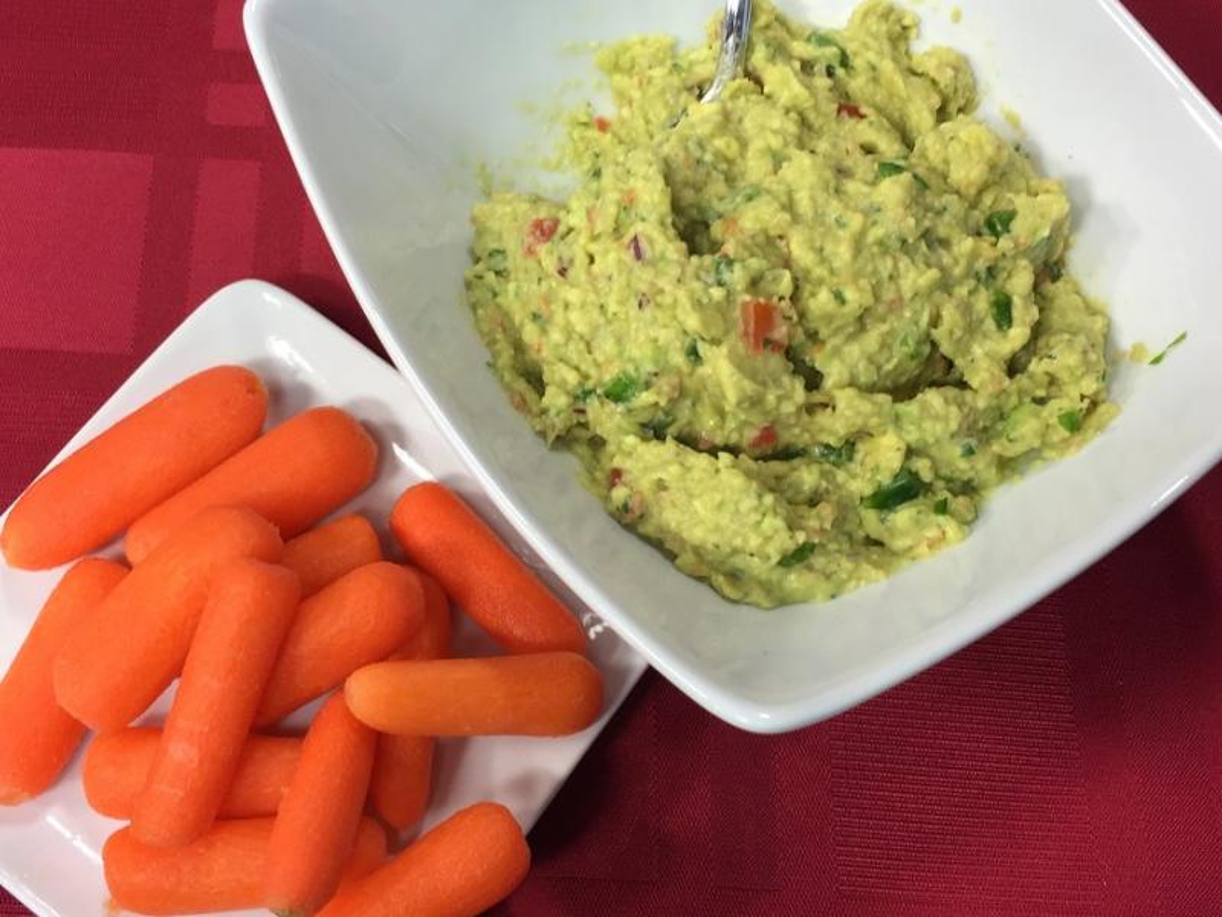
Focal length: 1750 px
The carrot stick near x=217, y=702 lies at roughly 30.9 centimeters from the camera.
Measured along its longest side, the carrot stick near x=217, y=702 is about 5.3 centimeters.
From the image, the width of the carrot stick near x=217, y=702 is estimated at 1.4 centimeters.
